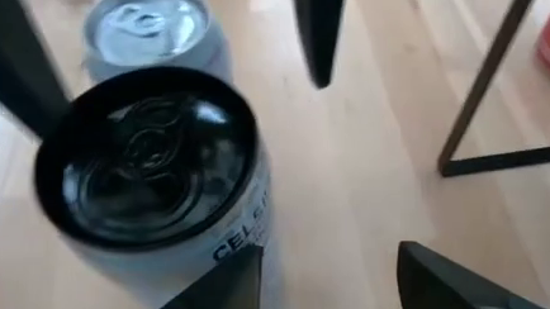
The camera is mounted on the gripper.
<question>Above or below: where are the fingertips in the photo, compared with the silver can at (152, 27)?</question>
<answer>Below</answer>
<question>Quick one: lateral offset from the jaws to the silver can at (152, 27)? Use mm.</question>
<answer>67 mm left</answer>
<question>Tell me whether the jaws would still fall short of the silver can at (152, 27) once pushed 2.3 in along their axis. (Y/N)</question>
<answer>Y</answer>
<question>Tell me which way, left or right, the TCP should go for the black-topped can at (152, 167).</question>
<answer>Left</answer>
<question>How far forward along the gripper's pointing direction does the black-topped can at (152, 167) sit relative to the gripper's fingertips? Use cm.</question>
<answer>~0.6 cm</answer>
